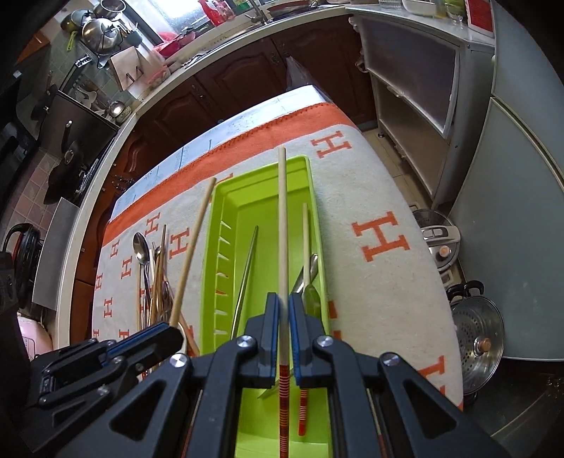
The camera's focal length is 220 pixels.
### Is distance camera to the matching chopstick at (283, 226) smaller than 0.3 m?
yes

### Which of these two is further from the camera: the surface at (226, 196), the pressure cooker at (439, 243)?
The more distant is the pressure cooker at (439, 243).

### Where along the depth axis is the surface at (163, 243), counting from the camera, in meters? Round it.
0.31 m or so.

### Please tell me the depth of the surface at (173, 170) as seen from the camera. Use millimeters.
Approximately 425 mm.

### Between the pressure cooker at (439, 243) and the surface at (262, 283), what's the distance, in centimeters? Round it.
Straight line: 67 cm.

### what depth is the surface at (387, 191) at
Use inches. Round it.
It's about 8 in away.

